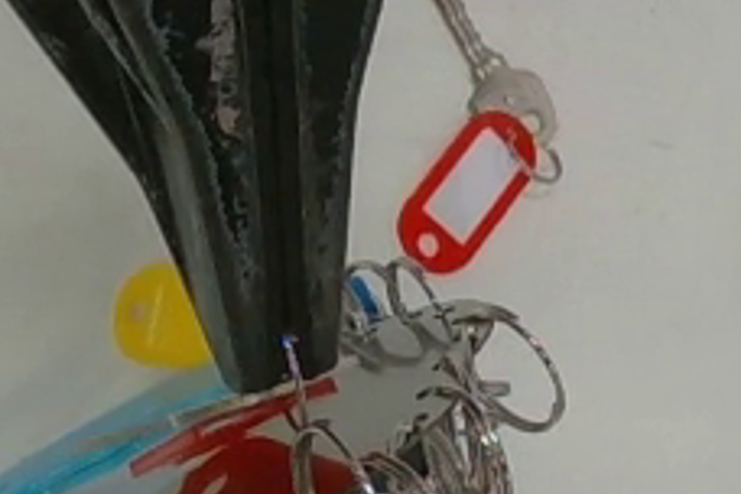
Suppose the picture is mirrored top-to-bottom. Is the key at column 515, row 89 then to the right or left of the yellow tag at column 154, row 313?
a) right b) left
a

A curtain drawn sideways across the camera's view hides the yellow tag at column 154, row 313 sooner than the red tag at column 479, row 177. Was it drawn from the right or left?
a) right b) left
b

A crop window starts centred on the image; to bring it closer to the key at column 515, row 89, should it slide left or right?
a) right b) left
a

